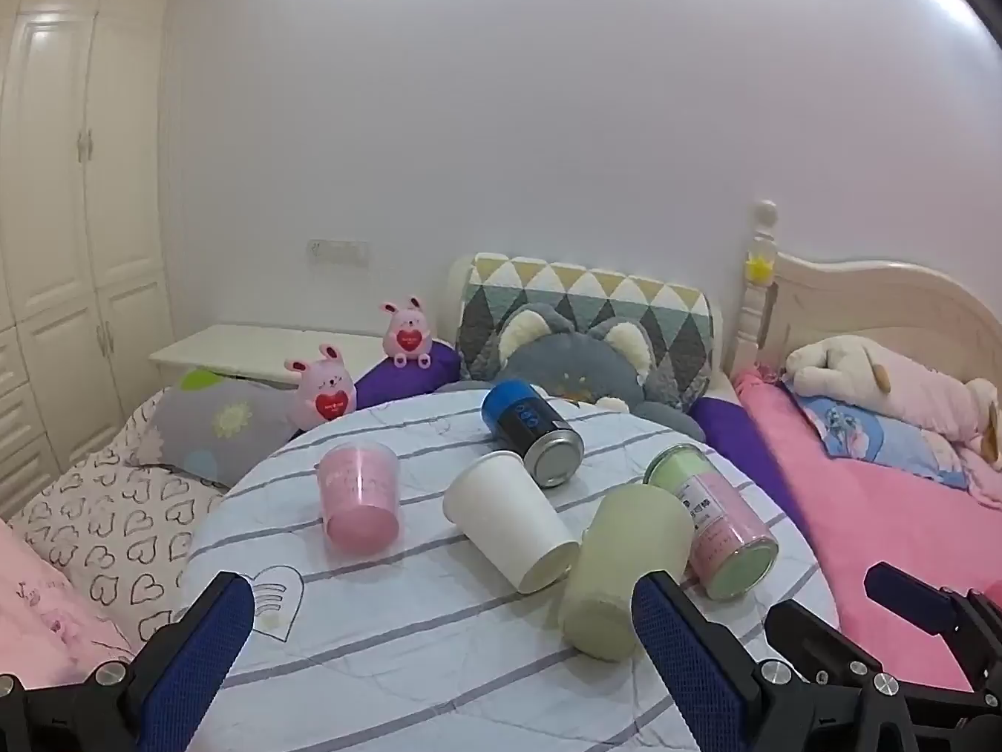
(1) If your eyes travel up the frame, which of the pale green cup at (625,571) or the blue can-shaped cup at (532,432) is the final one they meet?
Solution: the blue can-shaped cup
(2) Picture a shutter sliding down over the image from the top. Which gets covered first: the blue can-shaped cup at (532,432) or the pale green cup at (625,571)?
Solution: the blue can-shaped cup
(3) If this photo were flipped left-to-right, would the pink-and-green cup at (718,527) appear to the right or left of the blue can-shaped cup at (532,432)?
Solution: left
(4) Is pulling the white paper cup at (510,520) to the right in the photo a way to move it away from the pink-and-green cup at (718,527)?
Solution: no
